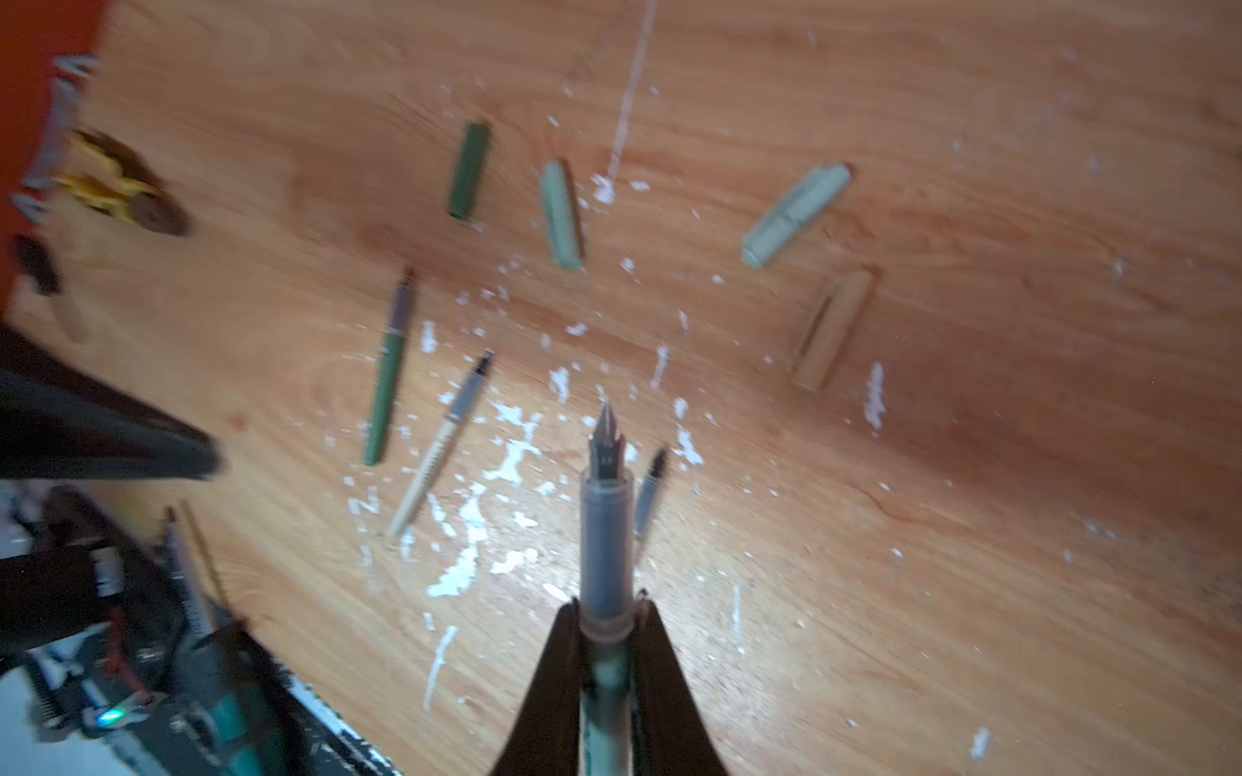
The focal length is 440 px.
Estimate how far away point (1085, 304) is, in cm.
18.5
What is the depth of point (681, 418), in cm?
23.0
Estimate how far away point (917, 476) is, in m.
0.197
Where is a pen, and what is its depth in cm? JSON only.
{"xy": [459, 410], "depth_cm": 26.2}
